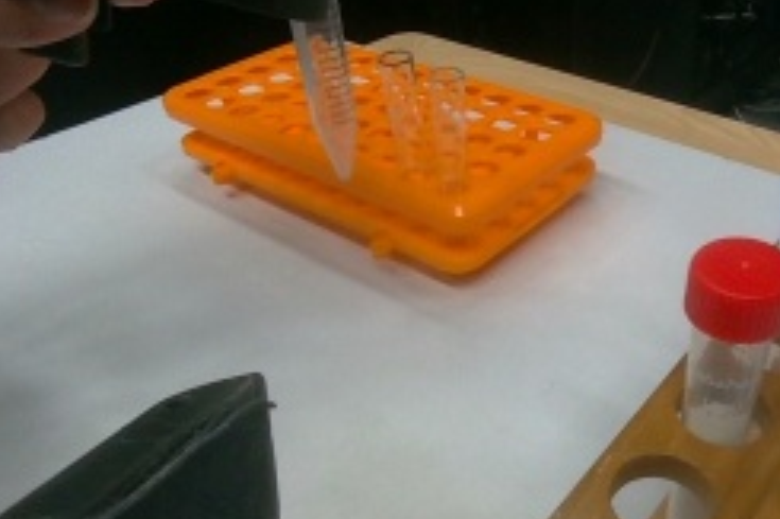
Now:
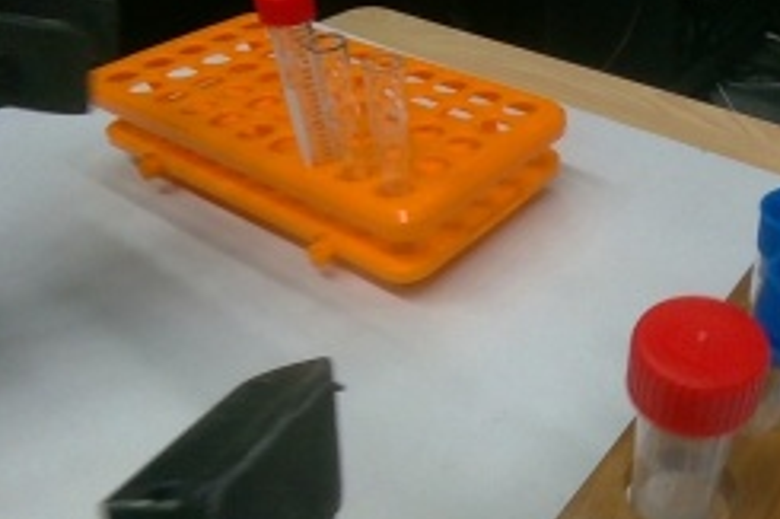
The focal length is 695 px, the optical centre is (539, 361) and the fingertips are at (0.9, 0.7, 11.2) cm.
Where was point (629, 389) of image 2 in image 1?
[686, 310]
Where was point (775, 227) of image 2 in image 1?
out of view
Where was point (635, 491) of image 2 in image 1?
[685, 411]
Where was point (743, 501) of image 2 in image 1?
[772, 423]
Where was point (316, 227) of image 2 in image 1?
[376, 224]
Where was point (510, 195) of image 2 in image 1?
[552, 197]
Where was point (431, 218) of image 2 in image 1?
[482, 214]
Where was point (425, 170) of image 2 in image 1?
[475, 173]
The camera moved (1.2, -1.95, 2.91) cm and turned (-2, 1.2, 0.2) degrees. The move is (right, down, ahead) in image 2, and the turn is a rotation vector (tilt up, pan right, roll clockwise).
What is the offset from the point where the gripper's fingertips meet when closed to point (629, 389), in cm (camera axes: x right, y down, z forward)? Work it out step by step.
Same point in image 1: (686, 310)
Lens distortion: small
Without the rotation = (686, 310) rotated by (2, -1.2, -0.2) degrees = (671, 285)
Disparity in y = 285 - 389 = -104 px
Pixels from centre = 285 - 361 = -76 px
Depth = (focal length · move down - pixels from centre · move ahead) / disparity = (695 · (-1.95) - (-76) · 2.91) / (-104) = (-1355.25 - (-221.16)) / (-104) = -1134.09 / (-104) = 10.9 cm
Right of the camera = (x - centre x) · depth / focal length = (629 - 539) · 10.9 / 695 = 1.4 cm
Down from the camera = (y - centre y) · depth / focal length = (389 - 361) · 10.9 / 695 = 0.4 cm
From the fingertips = (right, down, depth) - fingertips = (1.4, 0.4, 10.9) - (0.9, 0.7, 11.2) = (0.5, -0.3, -0.3) cm
Between the fingers? yes
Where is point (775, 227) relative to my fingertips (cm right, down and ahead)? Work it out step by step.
Same point in image 1: out of view, so can't triangulate
Depth ≈ 14.4 cm
Right of the camera = (x - centre x) · depth / focal length = (775 - 539) · 14.4 / 695 = 4.9 cm
Down from the camera = (y - centre y) · depth / focal length = (227 - 361) · 14.4 / 695 = -2.8 cm
From the fingertips = (right, down, depth) - fingertips = (4.9, -2.8, 14.4) - (0.9, 0.7, 11.2) = (4.0, -3.5, 3.2) cm
Between the fingers? no
